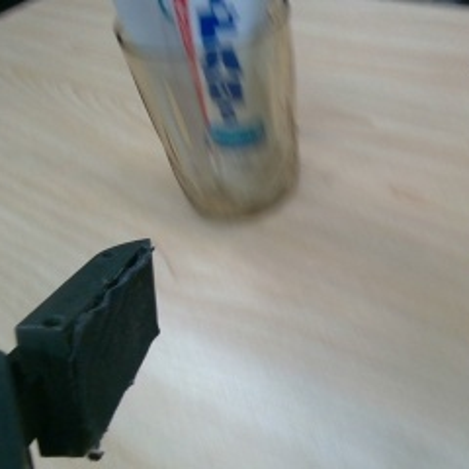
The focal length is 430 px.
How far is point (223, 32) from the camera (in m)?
0.17
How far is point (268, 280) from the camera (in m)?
0.21
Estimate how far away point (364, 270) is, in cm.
20.9
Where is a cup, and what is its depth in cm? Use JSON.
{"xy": [219, 98], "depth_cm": 19.1}
